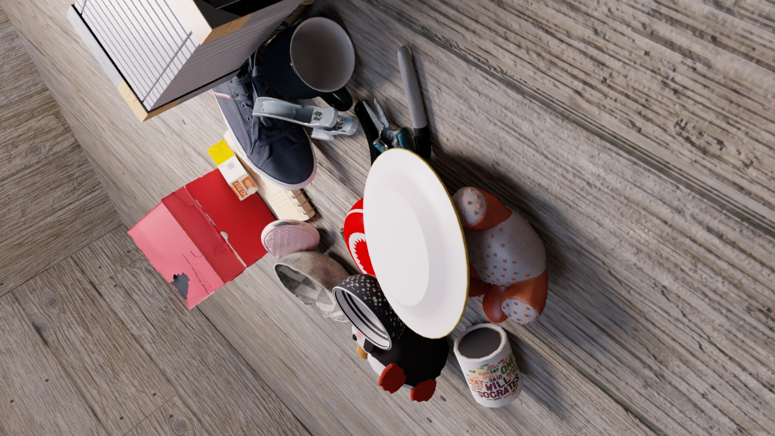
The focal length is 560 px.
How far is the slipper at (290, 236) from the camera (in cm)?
107.8
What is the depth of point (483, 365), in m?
0.757
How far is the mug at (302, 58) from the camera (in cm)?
67.7
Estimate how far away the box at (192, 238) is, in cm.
114.5
